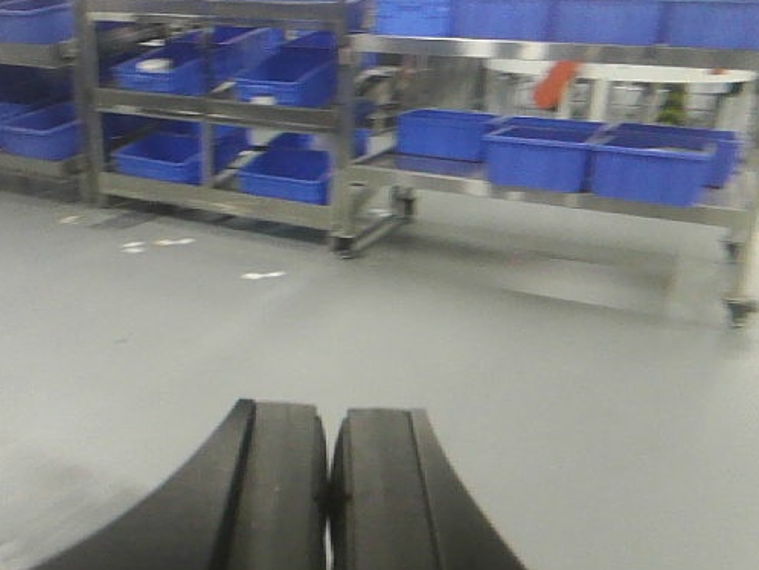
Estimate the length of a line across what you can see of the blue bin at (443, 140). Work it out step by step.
Physical size ~ 18.5 cm
Edge pixels: (442, 158), (447, 111)
Size in pixels = sqrt((447 - 442)**2 + (158 - 111)**2) = 47 px
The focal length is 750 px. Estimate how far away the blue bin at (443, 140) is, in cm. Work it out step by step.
Depth = focal length * physical size / size in pixels = 750 * 18.5 / 47 = 295.2 cm
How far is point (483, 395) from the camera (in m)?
2.01
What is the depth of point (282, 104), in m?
3.01
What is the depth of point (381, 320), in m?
2.45
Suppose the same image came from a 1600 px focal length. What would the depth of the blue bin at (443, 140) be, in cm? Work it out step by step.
Depth = focal length * physical size / size in pixels = 1600 * 18.5 / 47 = 629.8 cm
